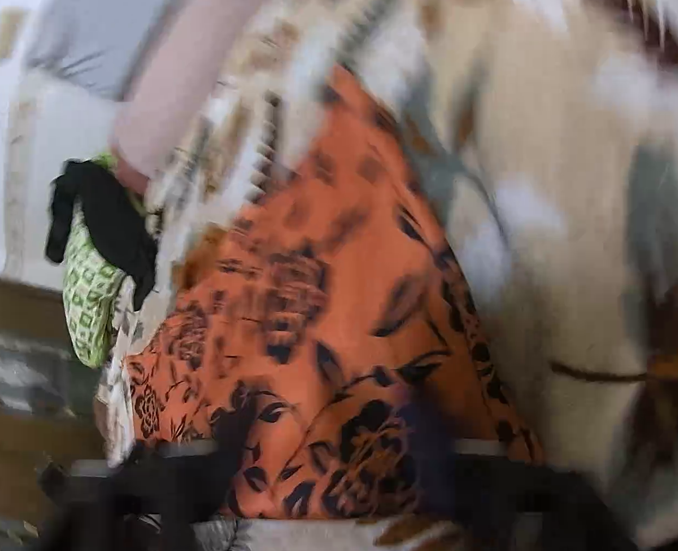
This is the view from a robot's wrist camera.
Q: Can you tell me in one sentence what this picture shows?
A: A slightly blurry close-up shows an orange cloth with a black floral pattern lying on a beige patterned fabric, with dark gripper jaws at the bottom and a green and a black item off to the left.
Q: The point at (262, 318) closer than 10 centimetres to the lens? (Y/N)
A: N
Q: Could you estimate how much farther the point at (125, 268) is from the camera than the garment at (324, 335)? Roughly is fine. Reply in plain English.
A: Measured from the camera, the point at (125, 268) sits behind the garment at (324, 335) by 45 centimetres.
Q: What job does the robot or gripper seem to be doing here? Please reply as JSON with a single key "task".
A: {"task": "handling or sorting fabric items"}
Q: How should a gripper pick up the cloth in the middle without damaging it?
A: Pinch a loose fold or edge gently and lift it slowly so it doesn't snag or tear.
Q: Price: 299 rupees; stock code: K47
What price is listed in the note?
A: 299 rupees
